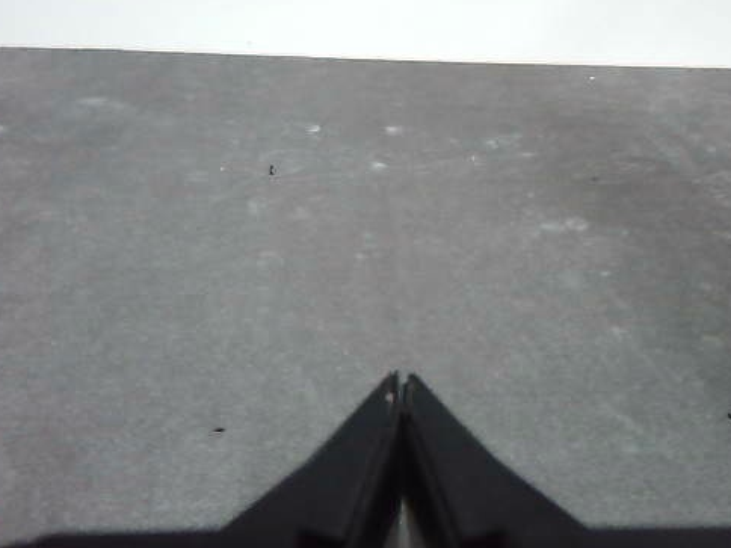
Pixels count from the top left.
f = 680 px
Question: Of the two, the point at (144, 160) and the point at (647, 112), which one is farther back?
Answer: The point at (647, 112)

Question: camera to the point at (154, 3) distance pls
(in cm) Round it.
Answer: 67 centimetres

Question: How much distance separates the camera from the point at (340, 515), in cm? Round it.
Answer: 8 centimetres

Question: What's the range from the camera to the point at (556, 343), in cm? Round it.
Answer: 33 centimetres

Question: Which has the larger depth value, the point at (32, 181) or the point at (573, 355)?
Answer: The point at (32, 181)

